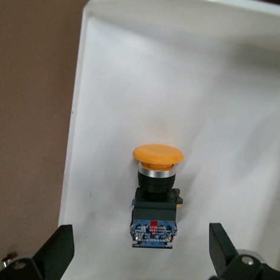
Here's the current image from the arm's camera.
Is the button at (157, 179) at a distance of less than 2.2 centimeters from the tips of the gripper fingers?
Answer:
No
